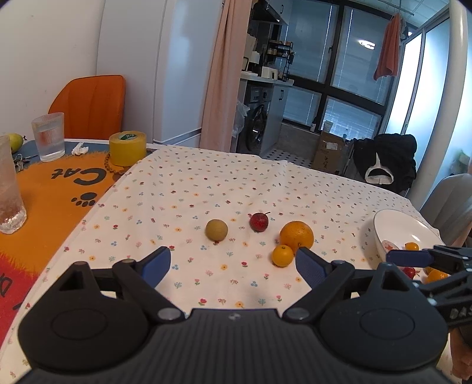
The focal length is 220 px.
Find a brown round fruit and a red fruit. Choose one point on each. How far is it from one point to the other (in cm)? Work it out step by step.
Brown round fruit: at (217, 228), depth ≈ 26.1 cm
Red fruit: at (259, 220), depth ≈ 29.1 cm
Offset across the image ≈ 5.5 cm
Depth offset = 29.1 - 26.1 = 3.0 cm
Total distance = √(offset across the image² + depth offset²) = √(5.5² + 3.0²) = 6.3 cm
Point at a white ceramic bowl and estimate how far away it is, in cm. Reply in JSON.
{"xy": [397, 227], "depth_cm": 32.3}
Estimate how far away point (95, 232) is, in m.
0.231
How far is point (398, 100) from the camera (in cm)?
167.8
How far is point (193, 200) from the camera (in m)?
0.332
